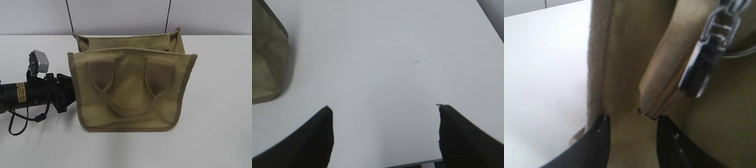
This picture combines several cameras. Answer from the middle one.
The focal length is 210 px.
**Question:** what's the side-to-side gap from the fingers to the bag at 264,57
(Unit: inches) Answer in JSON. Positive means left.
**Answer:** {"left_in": 7.7}

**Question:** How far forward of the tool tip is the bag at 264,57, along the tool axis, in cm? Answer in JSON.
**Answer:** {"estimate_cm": 23.3}

